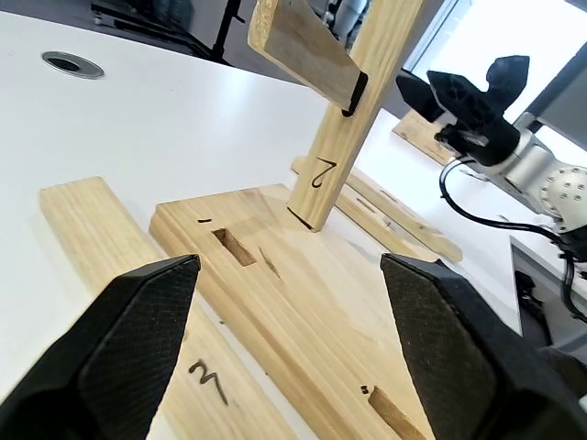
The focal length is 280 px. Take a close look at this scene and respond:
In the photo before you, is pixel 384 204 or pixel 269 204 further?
pixel 384 204

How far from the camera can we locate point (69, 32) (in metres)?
0.365

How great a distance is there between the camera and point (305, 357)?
5.69 inches

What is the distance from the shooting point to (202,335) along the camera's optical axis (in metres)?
0.131

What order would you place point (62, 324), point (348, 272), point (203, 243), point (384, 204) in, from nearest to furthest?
point (62, 324) < point (203, 243) < point (348, 272) < point (384, 204)

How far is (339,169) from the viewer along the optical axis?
22.4 cm

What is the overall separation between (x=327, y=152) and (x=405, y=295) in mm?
171

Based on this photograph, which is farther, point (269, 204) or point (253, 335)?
point (269, 204)

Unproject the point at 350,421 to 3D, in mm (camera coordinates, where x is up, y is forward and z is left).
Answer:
(-84, 130, -27)

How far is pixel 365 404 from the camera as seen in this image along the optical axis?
0.140 metres

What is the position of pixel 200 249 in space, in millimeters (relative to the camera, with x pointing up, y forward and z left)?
(-6, 168, 56)

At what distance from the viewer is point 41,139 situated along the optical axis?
8.39 inches

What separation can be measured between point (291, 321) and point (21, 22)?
487 millimetres

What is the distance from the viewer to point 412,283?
76mm

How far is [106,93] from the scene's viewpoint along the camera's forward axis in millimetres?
302

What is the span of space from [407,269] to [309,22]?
0.118 m

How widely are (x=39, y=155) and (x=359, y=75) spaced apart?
0.235 metres

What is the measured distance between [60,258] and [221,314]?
0.093 meters

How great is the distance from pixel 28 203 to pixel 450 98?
38.5cm

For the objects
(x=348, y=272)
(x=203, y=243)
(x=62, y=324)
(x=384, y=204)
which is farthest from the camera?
(x=384, y=204)

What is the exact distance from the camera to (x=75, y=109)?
0.259 meters

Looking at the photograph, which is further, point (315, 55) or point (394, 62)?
point (394, 62)

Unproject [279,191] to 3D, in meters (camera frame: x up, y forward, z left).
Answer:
(0.048, 0.269, 0.014)
